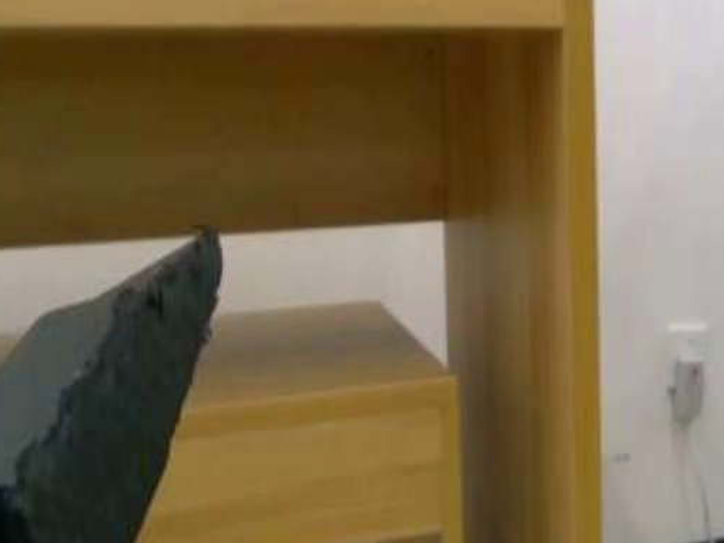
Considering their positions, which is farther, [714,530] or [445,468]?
[714,530]

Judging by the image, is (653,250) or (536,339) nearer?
(536,339)

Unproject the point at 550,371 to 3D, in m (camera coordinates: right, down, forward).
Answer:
(0.158, 0.062, 0.567)

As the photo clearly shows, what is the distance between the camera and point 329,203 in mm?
867

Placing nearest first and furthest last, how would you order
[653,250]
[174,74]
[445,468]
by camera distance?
[445,468]
[174,74]
[653,250]

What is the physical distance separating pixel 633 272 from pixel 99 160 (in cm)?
98.0

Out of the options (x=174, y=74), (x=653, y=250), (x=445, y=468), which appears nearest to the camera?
(x=445, y=468)

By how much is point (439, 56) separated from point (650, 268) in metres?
0.715

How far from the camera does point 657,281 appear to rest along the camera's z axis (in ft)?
4.379

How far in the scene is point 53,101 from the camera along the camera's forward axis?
0.790 meters

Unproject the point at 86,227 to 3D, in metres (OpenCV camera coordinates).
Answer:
(-0.308, -0.038, 0.832)

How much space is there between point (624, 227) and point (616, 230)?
0.019 m

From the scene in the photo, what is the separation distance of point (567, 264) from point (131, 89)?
50.9cm

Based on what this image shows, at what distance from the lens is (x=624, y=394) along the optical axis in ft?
4.403

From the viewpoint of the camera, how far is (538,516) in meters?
0.608

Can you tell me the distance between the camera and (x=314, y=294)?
1.220 m

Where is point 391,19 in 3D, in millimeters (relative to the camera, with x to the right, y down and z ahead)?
(22, -136, 500)

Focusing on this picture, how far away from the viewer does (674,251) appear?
133.5 centimetres

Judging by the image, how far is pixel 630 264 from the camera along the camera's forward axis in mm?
1326

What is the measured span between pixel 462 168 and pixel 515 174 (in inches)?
6.41

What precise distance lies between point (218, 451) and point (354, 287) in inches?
27.56

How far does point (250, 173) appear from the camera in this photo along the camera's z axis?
2.750 feet

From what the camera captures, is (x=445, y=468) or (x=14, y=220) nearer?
(x=445, y=468)
